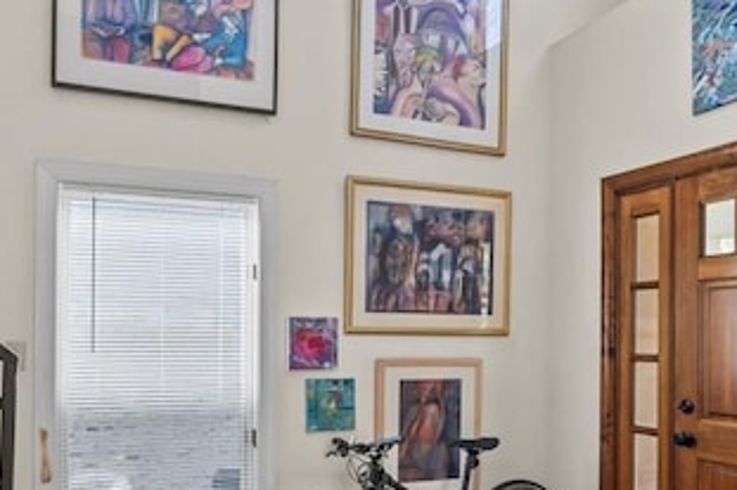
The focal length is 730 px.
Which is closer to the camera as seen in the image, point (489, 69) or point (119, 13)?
point (119, 13)

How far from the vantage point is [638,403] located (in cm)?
355

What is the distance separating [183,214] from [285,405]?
990 millimetres

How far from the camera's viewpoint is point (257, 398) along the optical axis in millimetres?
3245

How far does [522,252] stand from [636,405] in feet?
3.24

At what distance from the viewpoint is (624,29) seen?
149 inches

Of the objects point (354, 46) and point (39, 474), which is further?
point (354, 46)

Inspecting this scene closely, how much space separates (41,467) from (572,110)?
315 cm

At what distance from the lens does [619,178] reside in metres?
3.73

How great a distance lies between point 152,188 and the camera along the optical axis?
3.11m

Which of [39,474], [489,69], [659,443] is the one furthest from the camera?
[489,69]

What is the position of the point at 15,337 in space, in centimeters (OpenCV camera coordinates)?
(-143, 37, 282)

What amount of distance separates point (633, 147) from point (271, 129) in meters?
1.72

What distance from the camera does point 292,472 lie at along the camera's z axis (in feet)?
10.8

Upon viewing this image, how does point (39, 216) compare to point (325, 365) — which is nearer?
point (39, 216)

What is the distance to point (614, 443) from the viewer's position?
3618mm

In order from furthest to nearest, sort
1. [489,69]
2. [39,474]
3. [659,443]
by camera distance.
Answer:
[489,69] → [659,443] → [39,474]

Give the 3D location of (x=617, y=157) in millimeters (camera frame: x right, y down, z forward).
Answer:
(1197, -406, 3755)

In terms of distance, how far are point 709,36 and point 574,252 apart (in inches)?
45.6

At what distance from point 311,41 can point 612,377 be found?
218 cm

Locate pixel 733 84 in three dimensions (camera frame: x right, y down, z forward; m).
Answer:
(1.47, -0.64, 3.22)

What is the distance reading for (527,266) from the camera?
160 inches

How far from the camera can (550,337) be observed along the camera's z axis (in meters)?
4.05
